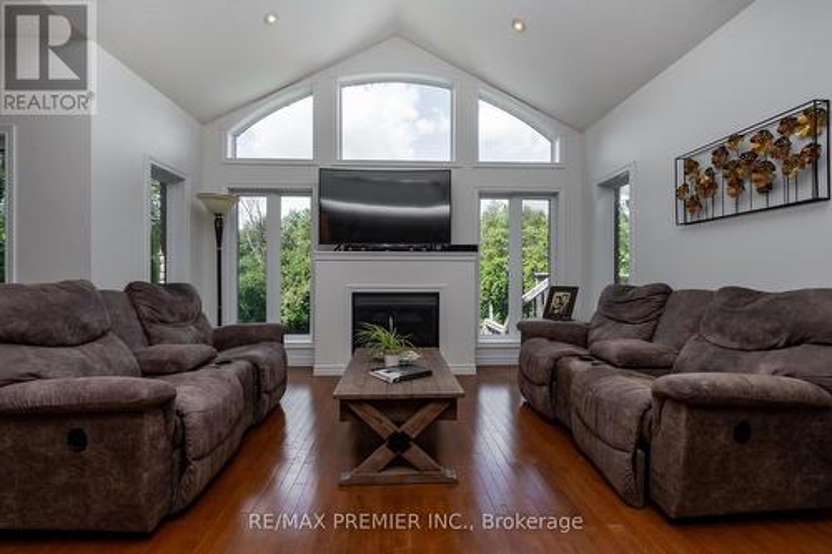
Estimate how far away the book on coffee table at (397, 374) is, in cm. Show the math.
Endpoints: (372, 376), (430, 369)
Actual size ~ 34.2 cm
Size in pixels = sqrt((430 - 372)**2 + (376 - 369)**2) = 58 px
Focal length ~ 480 px
Distance = focal length * actual size / size in pixels = 480 * 34.2 / 58 = 283.0 cm
